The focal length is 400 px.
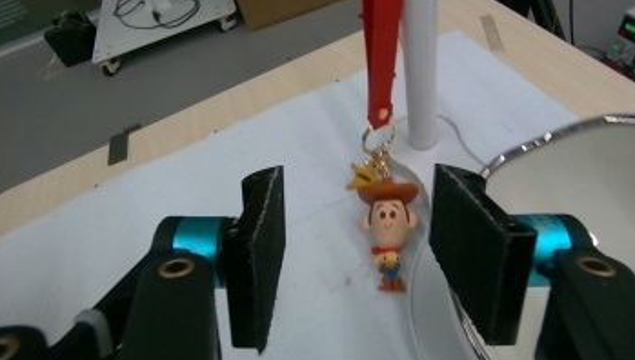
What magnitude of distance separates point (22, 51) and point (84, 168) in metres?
2.269

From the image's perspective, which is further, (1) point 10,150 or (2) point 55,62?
(2) point 55,62

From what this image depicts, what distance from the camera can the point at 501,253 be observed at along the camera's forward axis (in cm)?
7.3

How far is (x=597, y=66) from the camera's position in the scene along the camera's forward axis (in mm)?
342

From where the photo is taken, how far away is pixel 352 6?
1678 mm

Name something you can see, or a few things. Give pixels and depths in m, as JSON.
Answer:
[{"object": "white pole", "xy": [419, 55], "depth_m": 0.234}, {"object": "small cowboy figure keychain", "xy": [388, 226], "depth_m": 0.250}, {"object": "red strap", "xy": [381, 39], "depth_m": 0.219}]

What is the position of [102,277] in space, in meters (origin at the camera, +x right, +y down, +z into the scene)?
(-0.166, 0.075, 0.304)

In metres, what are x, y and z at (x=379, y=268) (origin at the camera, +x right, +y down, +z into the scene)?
(0.039, 0.056, 0.249)

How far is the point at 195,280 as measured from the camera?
0.065 meters

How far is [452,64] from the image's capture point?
367 mm

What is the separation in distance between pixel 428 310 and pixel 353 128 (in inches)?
6.81

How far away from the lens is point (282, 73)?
0.445 metres

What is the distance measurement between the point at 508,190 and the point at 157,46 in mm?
1925

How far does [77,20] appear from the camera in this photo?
6.062ft

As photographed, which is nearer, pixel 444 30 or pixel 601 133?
pixel 601 133

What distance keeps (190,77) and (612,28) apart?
1.517 m

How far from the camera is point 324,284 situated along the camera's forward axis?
0.259m

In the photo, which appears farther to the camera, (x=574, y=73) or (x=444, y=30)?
(x=444, y=30)
